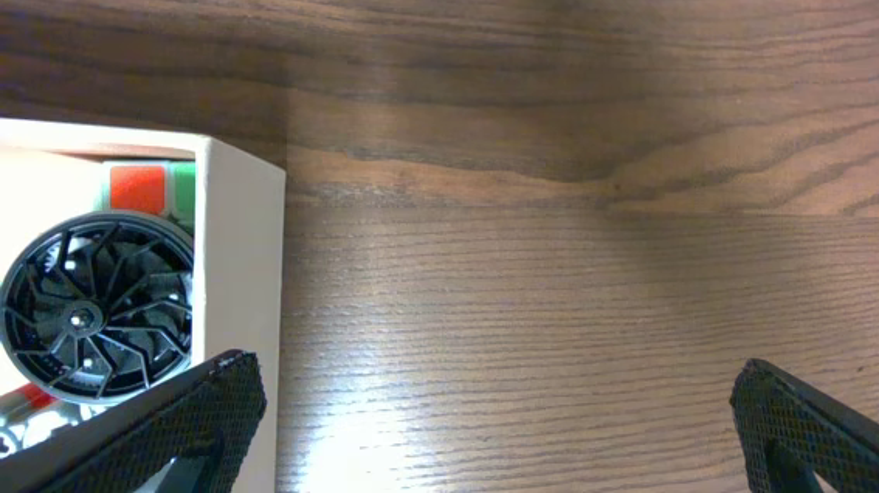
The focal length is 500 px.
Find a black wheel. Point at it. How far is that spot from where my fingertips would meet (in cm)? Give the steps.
Where the fingertips would meet: pixel (490, 396), depth ≈ 9.5 cm
Black wheel: pixel (98, 282), depth ≈ 13.1 cm
Forward = object depth − fingertip depth = 13.1 − 9.5 = 3.6 cm
Right of the fingertips ≈ -10.3 cm
Down from the fingertips ≈ -1.6 cm
Distance = √(forward² + right² + down²) = √(3.6² + (-10.3)² + (-1.6)²) = 11.0 cm
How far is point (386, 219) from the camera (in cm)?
22.7
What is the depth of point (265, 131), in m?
0.217
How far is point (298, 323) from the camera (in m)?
0.218
